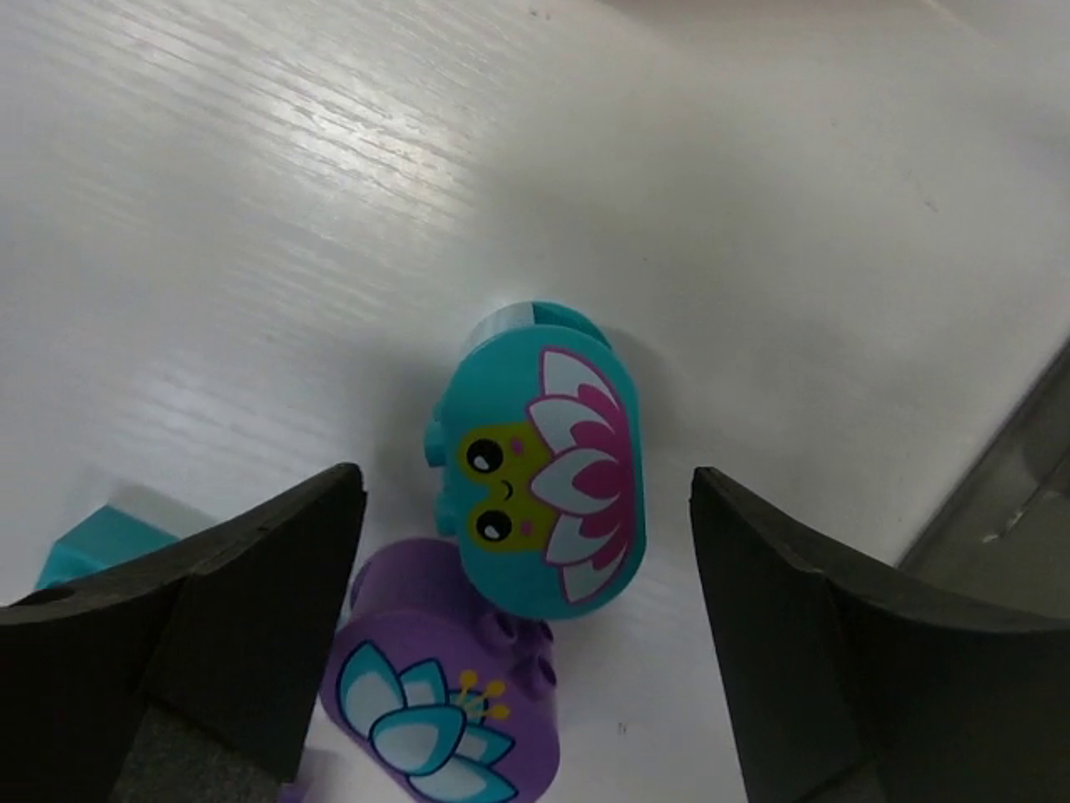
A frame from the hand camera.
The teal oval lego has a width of 3.9 centimeters.
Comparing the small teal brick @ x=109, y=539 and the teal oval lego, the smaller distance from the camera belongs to the teal oval lego.
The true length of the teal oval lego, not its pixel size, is 6.6 centimeters.
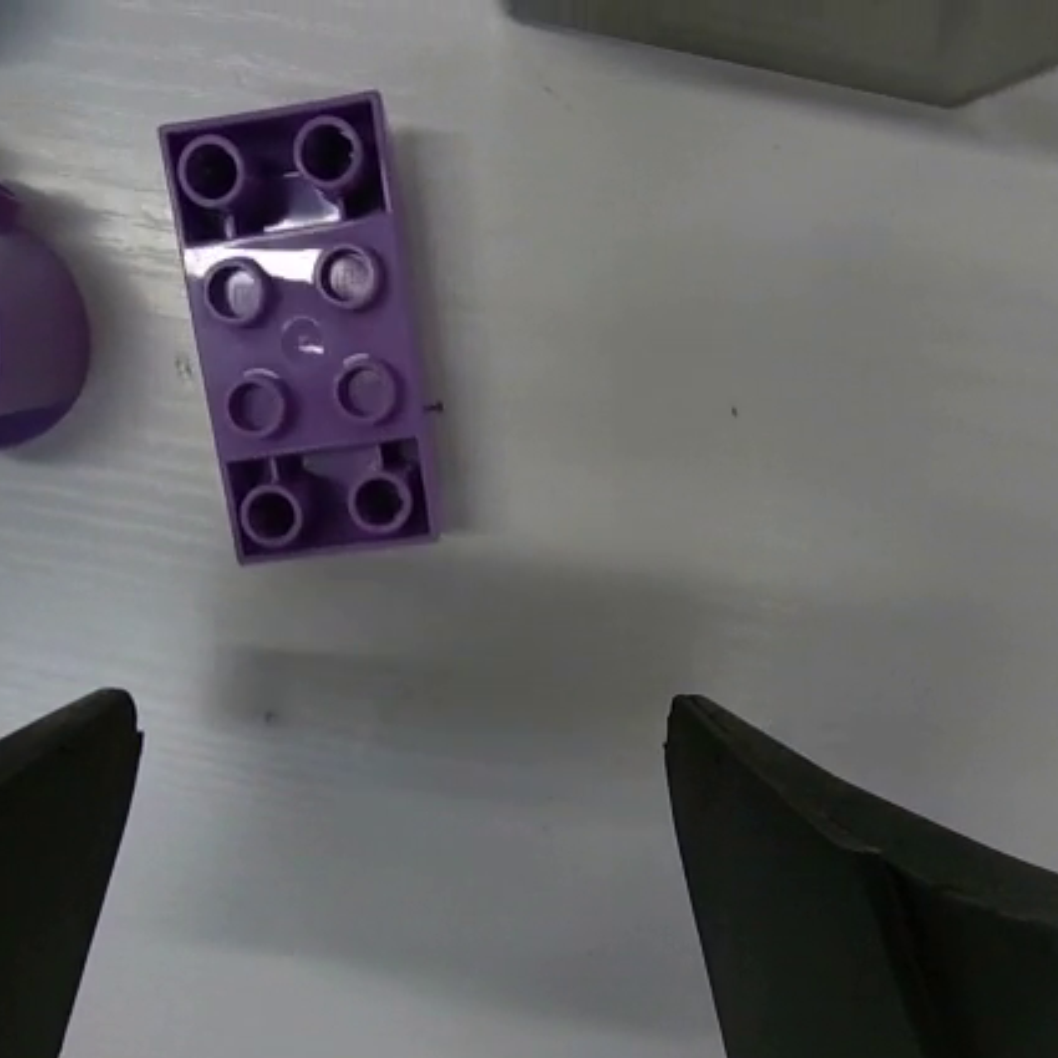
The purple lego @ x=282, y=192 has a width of 3.1 centimeters.
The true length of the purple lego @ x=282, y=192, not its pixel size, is 6.2 centimeters.
